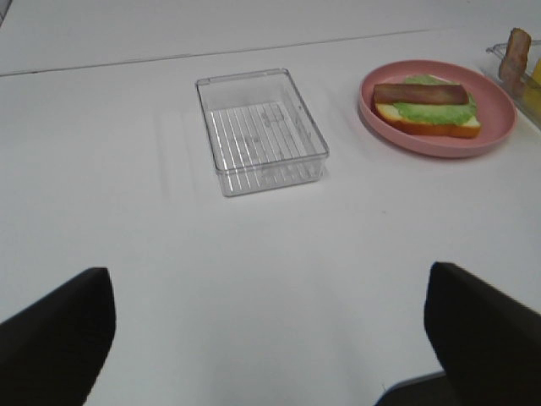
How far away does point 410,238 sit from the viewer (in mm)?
455

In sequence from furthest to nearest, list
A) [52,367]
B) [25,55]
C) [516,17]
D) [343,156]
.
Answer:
[516,17] → [25,55] → [343,156] → [52,367]

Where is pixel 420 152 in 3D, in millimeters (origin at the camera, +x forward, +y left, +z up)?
(551, -200, 42)

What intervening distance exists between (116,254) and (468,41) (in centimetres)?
69.3

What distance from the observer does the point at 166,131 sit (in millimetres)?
577

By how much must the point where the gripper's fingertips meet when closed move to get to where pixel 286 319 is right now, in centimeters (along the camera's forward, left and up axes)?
(26.9, -1.6, -9.4)

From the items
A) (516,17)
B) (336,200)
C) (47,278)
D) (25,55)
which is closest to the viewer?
(47,278)

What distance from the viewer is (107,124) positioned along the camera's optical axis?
1.916 ft

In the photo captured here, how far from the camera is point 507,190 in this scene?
1.659 ft

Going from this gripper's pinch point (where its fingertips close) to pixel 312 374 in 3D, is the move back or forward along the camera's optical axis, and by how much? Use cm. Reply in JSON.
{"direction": "forward", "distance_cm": 23.5}

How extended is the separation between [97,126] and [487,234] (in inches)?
20.08

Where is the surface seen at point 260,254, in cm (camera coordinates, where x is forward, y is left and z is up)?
(43.9, 0.9, -7.3)

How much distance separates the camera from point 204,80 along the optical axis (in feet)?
1.903

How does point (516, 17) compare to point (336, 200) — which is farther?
point (516, 17)

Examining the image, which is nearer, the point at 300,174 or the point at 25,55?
the point at 300,174

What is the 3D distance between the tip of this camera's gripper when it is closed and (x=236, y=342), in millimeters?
277

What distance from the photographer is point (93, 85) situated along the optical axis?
0.648m

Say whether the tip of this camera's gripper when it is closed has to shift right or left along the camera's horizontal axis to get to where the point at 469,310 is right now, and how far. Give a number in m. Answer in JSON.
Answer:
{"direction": "right", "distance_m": 0.047}

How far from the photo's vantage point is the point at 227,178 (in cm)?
47.4

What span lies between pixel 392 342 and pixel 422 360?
0.027 m

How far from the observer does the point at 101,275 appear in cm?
11.2

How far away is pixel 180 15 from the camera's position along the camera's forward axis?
32.09 inches

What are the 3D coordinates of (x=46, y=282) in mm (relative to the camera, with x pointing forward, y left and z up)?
(414, 219, -97)

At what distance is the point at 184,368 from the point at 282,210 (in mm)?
198

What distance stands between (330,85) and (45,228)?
44.7cm

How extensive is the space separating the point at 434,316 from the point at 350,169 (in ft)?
1.382

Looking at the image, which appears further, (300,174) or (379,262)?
(300,174)
